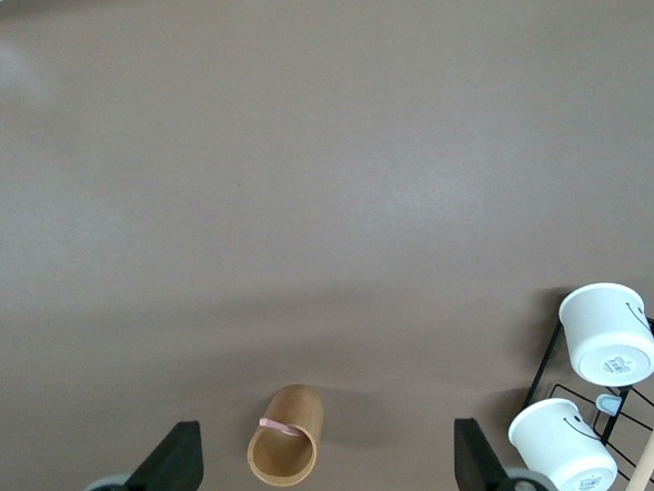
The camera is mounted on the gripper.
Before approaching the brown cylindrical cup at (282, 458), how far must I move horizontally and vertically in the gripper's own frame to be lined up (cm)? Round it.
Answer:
Left 8 cm / down 23 cm
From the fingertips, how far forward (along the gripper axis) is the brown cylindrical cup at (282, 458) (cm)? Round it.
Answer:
37 cm
